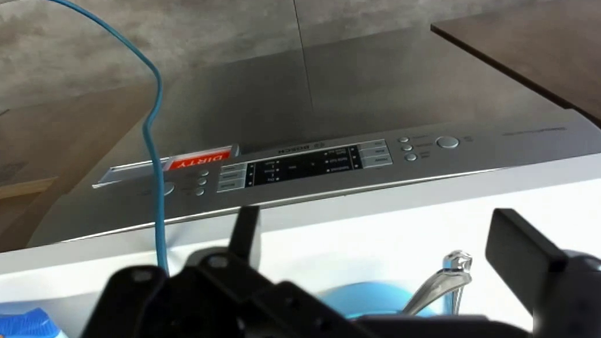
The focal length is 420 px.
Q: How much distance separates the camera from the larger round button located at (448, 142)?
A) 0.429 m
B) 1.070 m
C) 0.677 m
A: A)
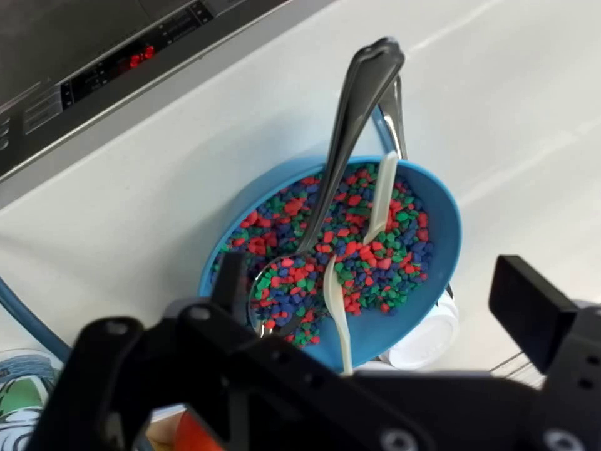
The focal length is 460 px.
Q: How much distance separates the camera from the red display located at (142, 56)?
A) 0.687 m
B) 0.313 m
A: B)
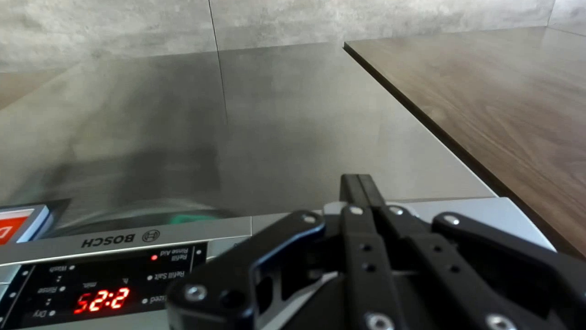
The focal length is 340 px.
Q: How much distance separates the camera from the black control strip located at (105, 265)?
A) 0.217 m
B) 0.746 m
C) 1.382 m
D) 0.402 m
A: A)
